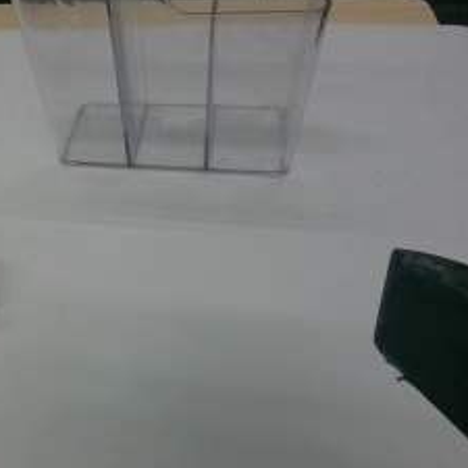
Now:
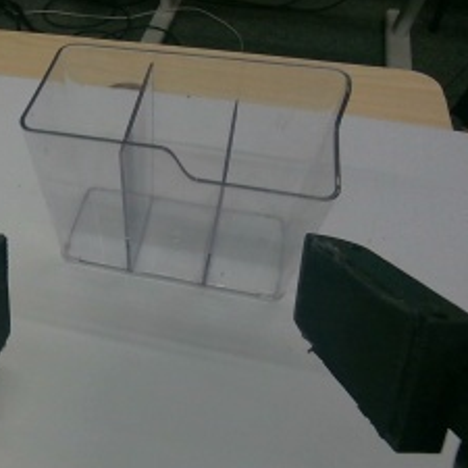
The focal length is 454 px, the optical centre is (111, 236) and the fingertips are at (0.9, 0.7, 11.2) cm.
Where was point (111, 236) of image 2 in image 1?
[109, 139]
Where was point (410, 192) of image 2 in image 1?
[406, 77]
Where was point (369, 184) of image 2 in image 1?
[361, 75]
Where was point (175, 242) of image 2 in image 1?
[174, 137]
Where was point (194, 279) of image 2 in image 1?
[196, 165]
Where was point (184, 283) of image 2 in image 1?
[186, 171]
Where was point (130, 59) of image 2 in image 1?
out of view
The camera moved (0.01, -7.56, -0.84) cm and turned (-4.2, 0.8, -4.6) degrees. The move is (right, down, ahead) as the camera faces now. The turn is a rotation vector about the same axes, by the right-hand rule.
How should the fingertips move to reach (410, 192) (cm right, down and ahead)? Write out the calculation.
Match in image 1: (406, 77)
Lens distortion: small
Corrected for the turn = (406, 77) rotated by (4.2, -0.8, 4.6) degrees = (418, 65)
Disparity in y = 65 - 192 = -127 px
Pixels from centre = 65 - 236 = -171 px
Depth = (focal length * move down - pixels from centre * move ahead) / disparity = (454 * (-7.56) - (-171) * (-0.84)) / (-127) = (-3432.24 - 143.64) / (-127) = -3575.88 / (-127) = 28.2 cm
Right of the camera: about 18.8 cm
Down from the camera: about -2.7 cm
From the fingertips = (right, down, depth) - fingertips = (18.8, -2.7, 28.2) - (0.9, 0.7, 11.2) = (17.9, -3.4, 17.0) cm
Would the fingertips close on that exact spot? no
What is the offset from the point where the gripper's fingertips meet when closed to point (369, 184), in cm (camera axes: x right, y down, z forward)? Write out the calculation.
Match in image 1: (361, 75)
Lens distortion: small
Corrected for the turn = (361, 75) rotated by (4.2, -0.8, 4.6) degrees = (373, 59)
Disparity in y = 59 - 184 = -125 px
Pixels from centre = 59 - 236 = -177 px
Depth = (focal length * move down - pixels from centre * move ahead) / disparity = (454 * (-7.56) - (-177) * (-0.84)) / (-125) = (-3432.24 - 148.68) / (-125) = -3580.92 / (-125) = 28.6 cm
Right of the camera = (x - centre x) * depth / focal length = (369 - 111) * 28.6 / 454 = 16.3 cm
Down from the camera = (y - centre y) * depth / focal length = (184 - 236) * 28.6 / 454 = -3.3 cm
From the fingertips = (right, down, depth) - fingertips = (16.3, -3.3, 28.6) - (0.9, 0.7, 11.2) = (15.4, -4.0, 17.4) cm
Would the fingertips close on that exact spot? no
